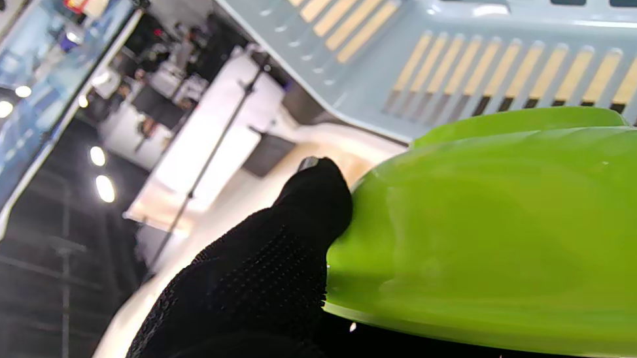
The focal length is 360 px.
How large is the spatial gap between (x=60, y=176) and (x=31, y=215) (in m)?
0.831

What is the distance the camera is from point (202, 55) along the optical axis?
3369mm

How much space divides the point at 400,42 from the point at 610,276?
381 millimetres

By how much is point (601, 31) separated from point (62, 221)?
16.145 ft

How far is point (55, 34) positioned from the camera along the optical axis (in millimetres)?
4479

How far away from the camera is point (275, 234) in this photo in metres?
0.081

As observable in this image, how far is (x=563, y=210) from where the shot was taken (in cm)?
8.2

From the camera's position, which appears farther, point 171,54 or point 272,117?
point 171,54

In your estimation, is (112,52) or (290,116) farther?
(112,52)

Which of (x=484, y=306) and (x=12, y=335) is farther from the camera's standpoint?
(x=12, y=335)

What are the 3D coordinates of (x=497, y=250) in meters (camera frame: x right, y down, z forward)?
(0.045, 0.018, 0.086)

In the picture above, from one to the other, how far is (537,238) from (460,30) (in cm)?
35.0

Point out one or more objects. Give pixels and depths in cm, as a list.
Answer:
- bowl (542, 238): 8.2 cm

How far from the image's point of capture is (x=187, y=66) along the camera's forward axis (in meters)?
3.402

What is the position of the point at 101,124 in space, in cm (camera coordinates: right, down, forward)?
(-261.6, -65.0, 453.1)

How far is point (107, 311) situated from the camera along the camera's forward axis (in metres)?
3.534

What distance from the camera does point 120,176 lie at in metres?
4.699

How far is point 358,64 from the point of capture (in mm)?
417
